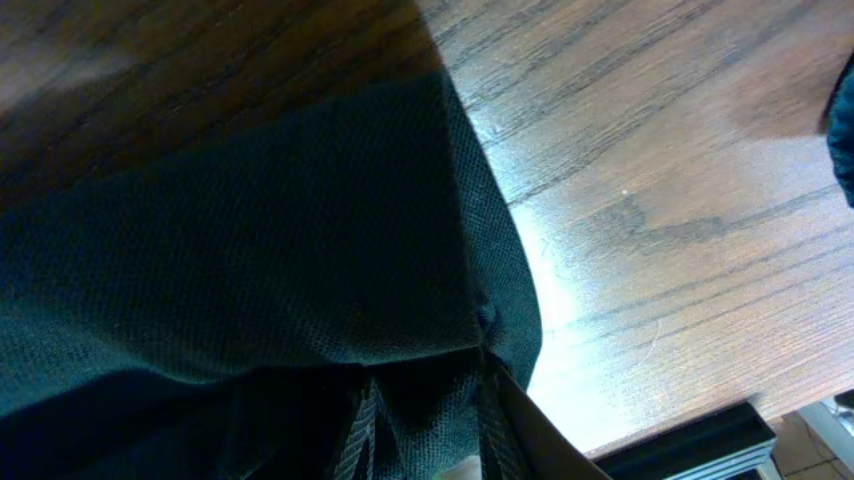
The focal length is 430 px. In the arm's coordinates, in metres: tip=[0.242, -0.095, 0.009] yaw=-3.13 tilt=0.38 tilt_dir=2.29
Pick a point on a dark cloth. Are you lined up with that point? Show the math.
Dark cloth: pixel (268, 298)
Where the gripper would land: (422, 396)
Error right in the picture ≈ -0.026 m
Error up in the picture ≈ 0.032 m
Picture right, in the arm's axes = (cos(yaw), sin(yaw)) = (cos(-3.13), sin(-3.13)) = (-1.000, -0.012)
Picture up, in the arm's axes = (-sin(yaw), cos(yaw)) = (0.012, -1.000)
Move = error right · picture right + error up · picture up = -0.026 · (-1.000, -0.012) + 0.032 · (0.012, -1.000) = (0.026, -0.032) m
Target = tip + move = (0.242, -0.095) + (0.026, -0.032) = (0.268, -0.127) m
Distance to move = √(0.026² + (-0.032)²) = 0.041 m
Lined up (within 0.02 m)? 0.041 ≥ 0.02, so no
